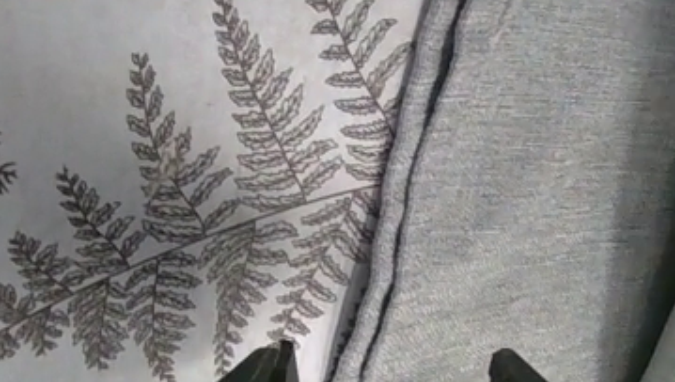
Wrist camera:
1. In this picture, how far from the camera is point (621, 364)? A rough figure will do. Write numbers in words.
twenty-six centimetres
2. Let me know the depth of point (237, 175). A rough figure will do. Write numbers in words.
fifteen centimetres
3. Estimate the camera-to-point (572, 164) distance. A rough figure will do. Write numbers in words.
twenty centimetres
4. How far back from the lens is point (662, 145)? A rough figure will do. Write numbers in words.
twenty-three centimetres
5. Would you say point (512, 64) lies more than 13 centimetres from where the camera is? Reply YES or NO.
YES
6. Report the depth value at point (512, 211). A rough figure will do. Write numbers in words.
nineteen centimetres
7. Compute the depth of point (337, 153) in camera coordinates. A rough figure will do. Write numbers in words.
sixteen centimetres
